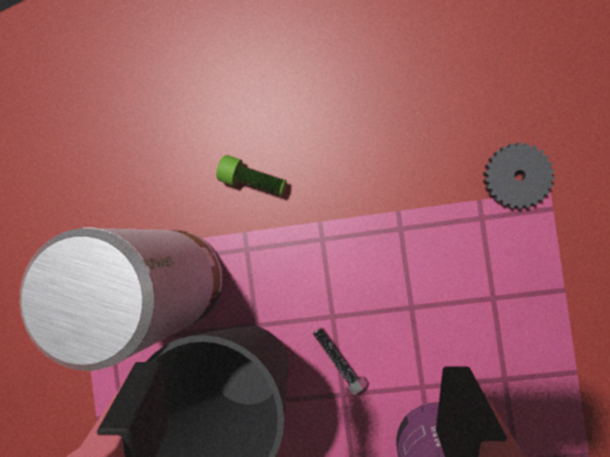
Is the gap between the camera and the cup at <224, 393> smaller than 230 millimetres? no
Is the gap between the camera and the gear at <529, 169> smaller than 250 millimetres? no
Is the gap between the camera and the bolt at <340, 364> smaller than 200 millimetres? no
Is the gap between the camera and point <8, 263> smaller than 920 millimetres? yes
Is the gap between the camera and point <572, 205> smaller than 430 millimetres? yes
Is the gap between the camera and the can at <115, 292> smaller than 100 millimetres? no
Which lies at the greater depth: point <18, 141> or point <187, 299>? point <18, 141>
